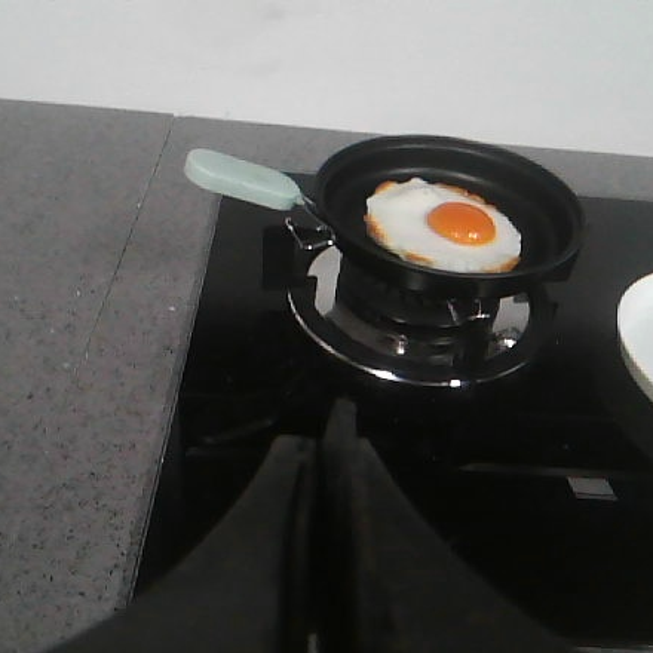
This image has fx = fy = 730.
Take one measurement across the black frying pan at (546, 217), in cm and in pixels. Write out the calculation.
Real size ≈ 22.3 cm
Edges: (185, 167), (579, 242)
Size in pixels = √((579 − 185)² + (242 − 167)²) = 401 px
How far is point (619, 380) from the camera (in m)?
0.458
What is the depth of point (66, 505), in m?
0.358
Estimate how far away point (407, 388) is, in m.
0.434
